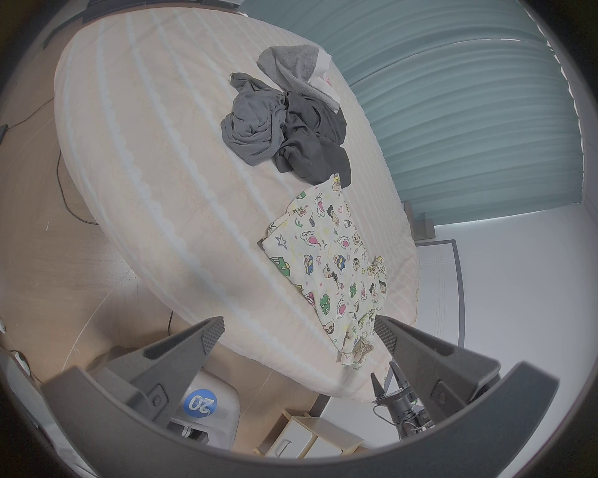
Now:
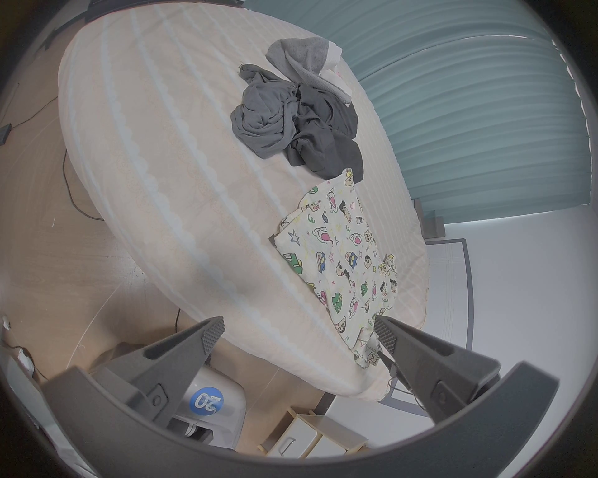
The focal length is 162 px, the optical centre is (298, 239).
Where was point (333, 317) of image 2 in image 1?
[321, 319]
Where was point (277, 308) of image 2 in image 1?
[266, 309]
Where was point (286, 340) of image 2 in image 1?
[276, 340]
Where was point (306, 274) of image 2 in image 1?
[294, 276]
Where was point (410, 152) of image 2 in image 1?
[402, 155]
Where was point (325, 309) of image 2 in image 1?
[313, 310]
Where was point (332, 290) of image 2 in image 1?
[320, 292]
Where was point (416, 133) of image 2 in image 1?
[406, 137]
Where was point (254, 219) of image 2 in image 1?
[243, 224]
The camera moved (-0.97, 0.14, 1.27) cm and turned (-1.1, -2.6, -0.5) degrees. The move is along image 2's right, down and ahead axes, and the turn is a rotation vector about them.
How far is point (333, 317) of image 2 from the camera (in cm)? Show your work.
In image 1: (321, 319)
Lens distortion: too large to triangulate
Estimated depth ~ 34.1 cm
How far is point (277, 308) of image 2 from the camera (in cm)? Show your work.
In image 1: (266, 309)
Lens distortion: small
Without the rotation = (266, 309) rotated by (1.1, 2.6, 0.5) degrees = (273, 305)
Shift in x = 273 - 277 = -4 px, too small to triangulate
Estimated depth ~ 26.0 cm
